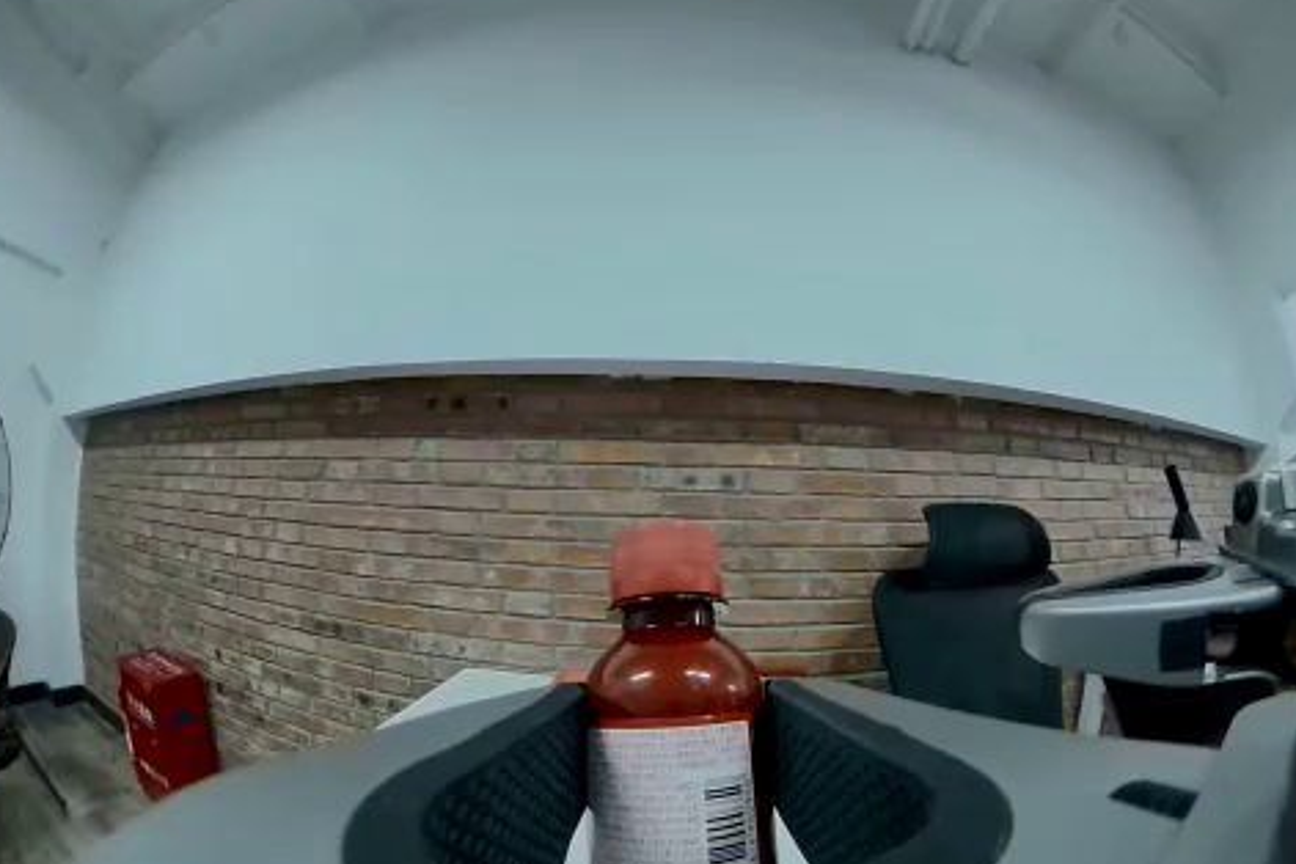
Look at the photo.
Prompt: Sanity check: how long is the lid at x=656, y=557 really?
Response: Estimated 2.5cm.

